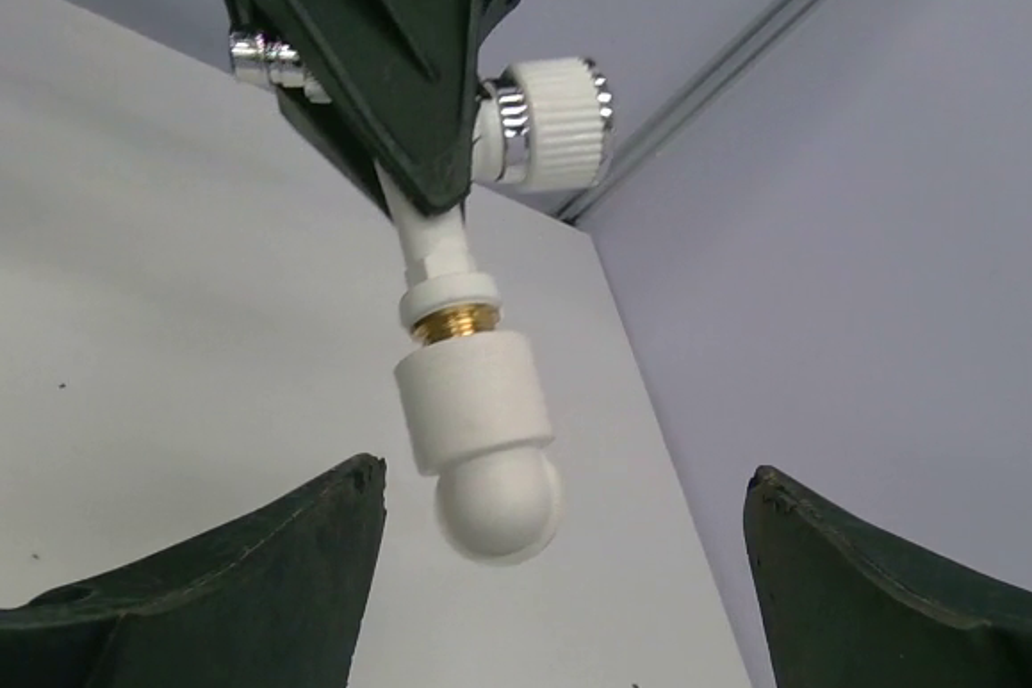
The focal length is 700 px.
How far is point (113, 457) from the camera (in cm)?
39.7
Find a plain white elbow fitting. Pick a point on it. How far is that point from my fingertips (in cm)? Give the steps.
Where the fingertips would meet: at (560, 477), depth ≈ 14.9 cm
Plain white elbow fitting: at (476, 419), depth ≈ 16.6 cm
Forward = object depth - fingertip depth = 16.6 - 14.9 = 1.7 cm
Right of the fingertips ≈ -2.0 cm
Down from the fingertips ≈ -1.2 cm
Distance = √(forward² + right² + down²) = √(1.7² + (-2.0)² + (-1.2)²) = 2.9 cm
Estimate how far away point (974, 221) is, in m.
0.620
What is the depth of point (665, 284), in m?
0.859
